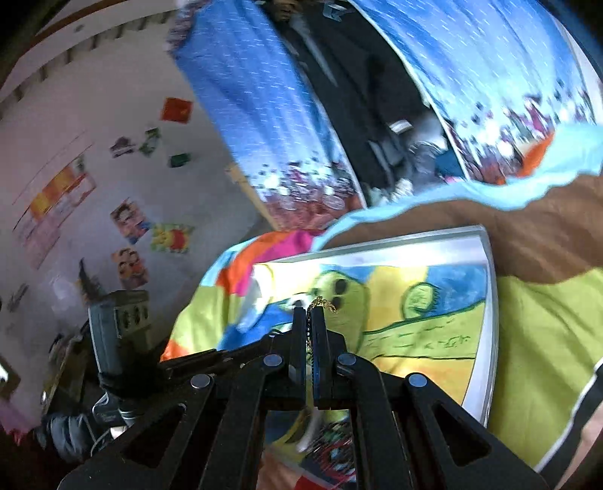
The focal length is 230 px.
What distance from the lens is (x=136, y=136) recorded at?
5.331 feet

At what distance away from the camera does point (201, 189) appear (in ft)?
6.968

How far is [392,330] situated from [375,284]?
0.064 metres

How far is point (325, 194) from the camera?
106.5cm

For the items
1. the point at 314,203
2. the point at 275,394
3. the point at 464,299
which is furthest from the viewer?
the point at 314,203

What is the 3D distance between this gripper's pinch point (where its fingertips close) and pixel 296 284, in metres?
0.231

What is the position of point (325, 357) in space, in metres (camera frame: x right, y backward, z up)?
(0.009, -0.086, -0.041)

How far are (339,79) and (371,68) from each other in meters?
0.124

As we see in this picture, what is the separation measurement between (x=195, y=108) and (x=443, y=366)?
113.42 inches

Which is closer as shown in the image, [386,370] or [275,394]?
[275,394]

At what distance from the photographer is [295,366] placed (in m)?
0.081

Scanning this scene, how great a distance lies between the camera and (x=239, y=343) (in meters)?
0.366

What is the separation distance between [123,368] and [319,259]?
283 millimetres

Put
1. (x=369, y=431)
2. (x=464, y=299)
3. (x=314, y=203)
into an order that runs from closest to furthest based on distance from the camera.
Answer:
(x=369, y=431)
(x=464, y=299)
(x=314, y=203)

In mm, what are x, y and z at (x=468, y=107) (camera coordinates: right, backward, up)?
(516, -470, 458)

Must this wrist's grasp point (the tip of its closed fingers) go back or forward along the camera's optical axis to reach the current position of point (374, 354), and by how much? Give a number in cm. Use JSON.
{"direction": "forward", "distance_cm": 9.6}

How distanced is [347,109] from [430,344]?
82.1cm

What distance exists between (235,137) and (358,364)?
1265 millimetres

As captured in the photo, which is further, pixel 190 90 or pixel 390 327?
pixel 190 90

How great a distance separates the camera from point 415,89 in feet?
2.065

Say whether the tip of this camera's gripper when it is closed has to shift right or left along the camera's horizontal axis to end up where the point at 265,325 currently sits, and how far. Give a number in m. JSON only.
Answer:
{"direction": "left", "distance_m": 0.063}

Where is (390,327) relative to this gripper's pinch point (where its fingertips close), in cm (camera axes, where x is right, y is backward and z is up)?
(9.4, -10.1, -4.2)

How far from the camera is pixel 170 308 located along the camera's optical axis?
6.210 feet

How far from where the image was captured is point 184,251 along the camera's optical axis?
202.2 cm

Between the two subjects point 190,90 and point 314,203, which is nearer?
point 314,203

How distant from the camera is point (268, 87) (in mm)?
762

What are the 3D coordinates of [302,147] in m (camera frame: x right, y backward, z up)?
(0.002, -0.925, 0.462)
